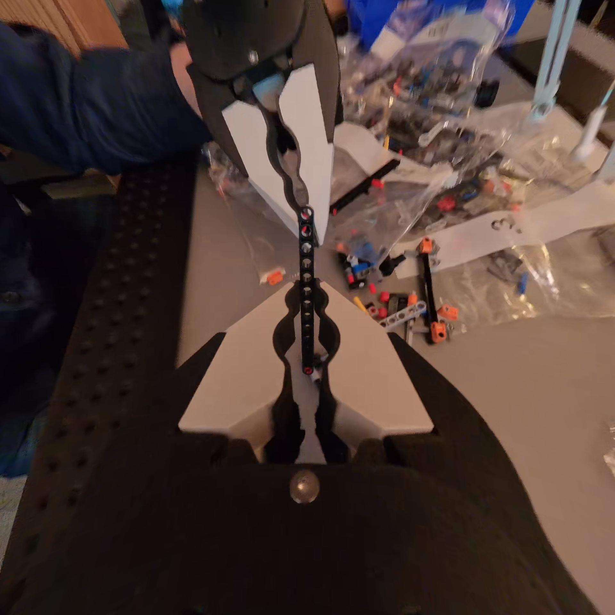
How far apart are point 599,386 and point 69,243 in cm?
65.2

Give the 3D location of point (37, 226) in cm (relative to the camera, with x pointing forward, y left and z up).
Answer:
(42.4, 44.4, 13.3)

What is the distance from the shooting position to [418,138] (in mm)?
291

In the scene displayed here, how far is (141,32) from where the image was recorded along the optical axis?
284.3cm

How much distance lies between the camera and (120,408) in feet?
0.640

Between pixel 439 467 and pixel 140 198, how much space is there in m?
0.381

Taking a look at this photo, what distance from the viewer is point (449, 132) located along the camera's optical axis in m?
0.277

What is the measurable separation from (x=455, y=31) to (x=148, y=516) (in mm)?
561

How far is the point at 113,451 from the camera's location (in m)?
0.058

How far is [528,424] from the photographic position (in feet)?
0.607

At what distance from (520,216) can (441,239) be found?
7.8 centimetres

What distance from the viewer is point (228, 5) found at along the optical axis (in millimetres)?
142

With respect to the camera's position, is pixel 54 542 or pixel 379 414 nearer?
pixel 379 414

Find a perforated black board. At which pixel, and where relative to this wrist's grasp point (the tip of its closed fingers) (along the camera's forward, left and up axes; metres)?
(110,266), offset (0.115, 0.205, 0.028)

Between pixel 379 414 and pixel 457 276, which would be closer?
pixel 379 414

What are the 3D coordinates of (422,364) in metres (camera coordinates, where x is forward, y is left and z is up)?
(0.082, -0.036, -0.018)

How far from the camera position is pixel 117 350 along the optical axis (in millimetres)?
219
